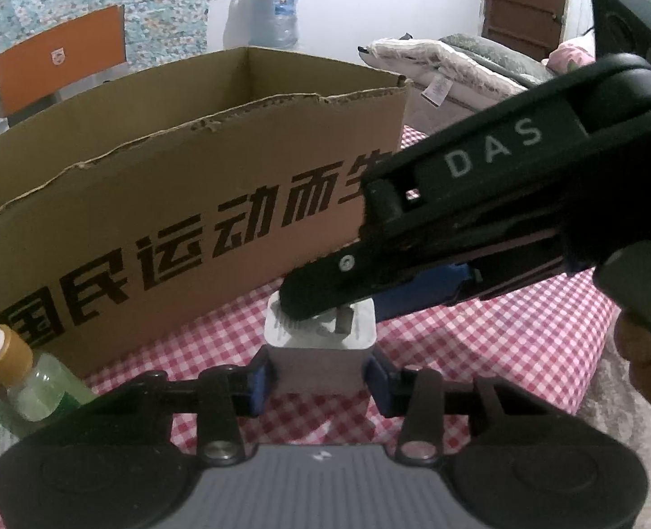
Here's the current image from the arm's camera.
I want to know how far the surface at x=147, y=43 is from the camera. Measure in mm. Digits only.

1255

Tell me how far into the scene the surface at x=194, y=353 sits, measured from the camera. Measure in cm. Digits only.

16.5

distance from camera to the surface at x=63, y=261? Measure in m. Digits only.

0.107

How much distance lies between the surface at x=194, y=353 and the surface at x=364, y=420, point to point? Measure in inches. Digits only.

3.7

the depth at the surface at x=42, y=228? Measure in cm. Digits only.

9.3

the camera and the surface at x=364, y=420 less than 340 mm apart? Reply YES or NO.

YES.

